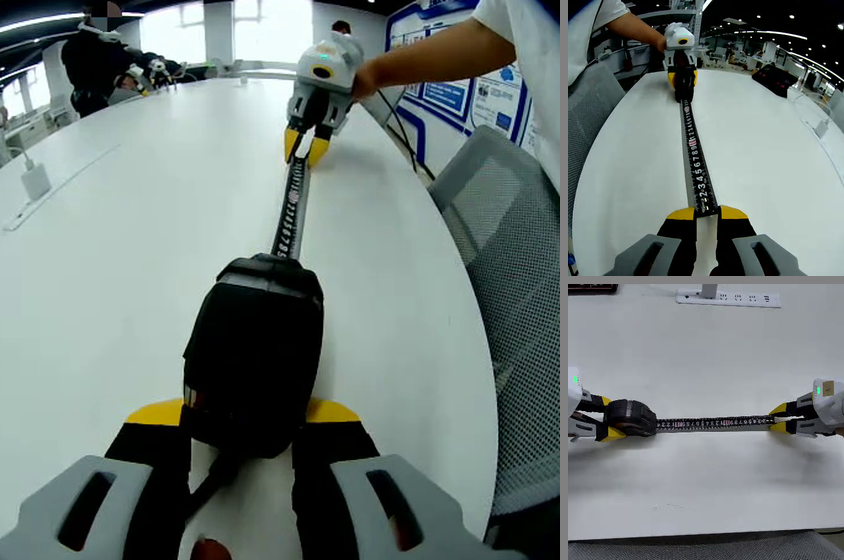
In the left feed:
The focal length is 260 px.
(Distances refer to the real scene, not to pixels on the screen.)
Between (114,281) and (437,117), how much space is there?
2921mm

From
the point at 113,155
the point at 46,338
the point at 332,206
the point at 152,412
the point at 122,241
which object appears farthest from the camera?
the point at 113,155

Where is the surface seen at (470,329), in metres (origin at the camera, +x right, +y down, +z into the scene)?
(0.179, 0.046, 0.191)

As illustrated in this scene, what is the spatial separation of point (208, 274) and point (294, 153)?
228mm

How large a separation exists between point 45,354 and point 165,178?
26.6 centimetres

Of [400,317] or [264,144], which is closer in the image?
[400,317]

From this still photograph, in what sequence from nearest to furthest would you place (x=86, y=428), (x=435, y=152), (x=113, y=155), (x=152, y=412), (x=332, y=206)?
(x=152, y=412) → (x=86, y=428) → (x=332, y=206) → (x=113, y=155) → (x=435, y=152)

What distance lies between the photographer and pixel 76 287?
17.5 cm

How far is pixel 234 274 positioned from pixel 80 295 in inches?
6.86

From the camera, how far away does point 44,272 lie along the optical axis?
0.181 metres

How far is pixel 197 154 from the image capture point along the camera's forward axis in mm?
364

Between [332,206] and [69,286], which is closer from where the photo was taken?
[69,286]

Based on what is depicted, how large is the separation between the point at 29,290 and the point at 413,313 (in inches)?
14.08

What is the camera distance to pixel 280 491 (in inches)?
4.10

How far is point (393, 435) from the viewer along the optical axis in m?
0.129

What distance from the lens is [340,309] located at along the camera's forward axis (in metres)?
0.191

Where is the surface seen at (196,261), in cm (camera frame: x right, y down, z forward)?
(-6.9, -1.5, 20.9)

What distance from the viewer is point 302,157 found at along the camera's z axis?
0.374 meters

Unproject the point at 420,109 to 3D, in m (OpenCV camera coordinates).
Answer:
(1.649, -1.878, 2.128)

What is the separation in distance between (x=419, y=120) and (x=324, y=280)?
10.417 feet

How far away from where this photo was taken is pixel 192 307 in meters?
0.179

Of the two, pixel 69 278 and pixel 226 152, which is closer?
pixel 69 278

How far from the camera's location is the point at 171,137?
1.415ft
